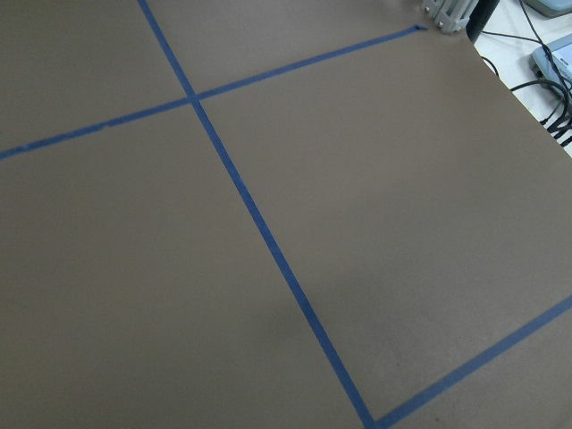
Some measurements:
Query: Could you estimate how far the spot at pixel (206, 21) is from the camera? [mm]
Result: The depth is 548 millimeters.
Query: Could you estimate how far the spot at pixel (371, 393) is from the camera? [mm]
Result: The depth is 369 millimeters.
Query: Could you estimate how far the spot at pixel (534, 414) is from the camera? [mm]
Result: The depth is 378 millimeters.
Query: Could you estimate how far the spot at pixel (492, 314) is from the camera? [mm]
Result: The depth is 417 millimeters.
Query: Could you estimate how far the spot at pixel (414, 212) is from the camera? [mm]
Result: The depth is 459 millimeters.
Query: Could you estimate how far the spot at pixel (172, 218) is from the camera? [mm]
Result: The depth is 418 millimeters.
